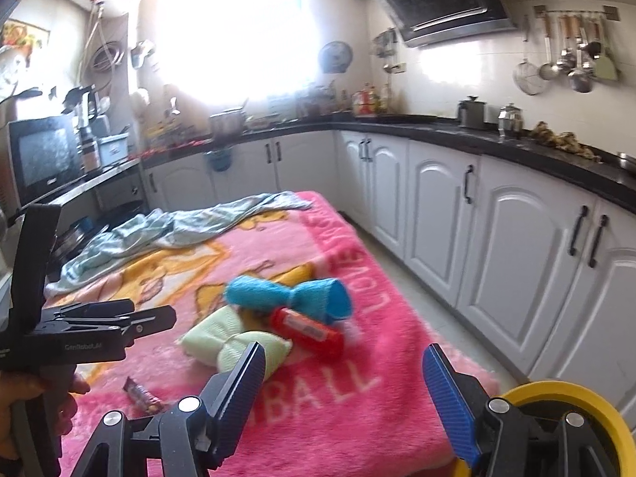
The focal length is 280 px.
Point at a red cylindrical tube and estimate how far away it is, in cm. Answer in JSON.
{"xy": [316, 337], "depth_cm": 30.1}
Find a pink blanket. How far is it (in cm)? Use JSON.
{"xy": [332, 431], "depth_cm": 23.1}
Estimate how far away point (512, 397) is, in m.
0.284
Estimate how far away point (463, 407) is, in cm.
7.6
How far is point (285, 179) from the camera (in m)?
1.743
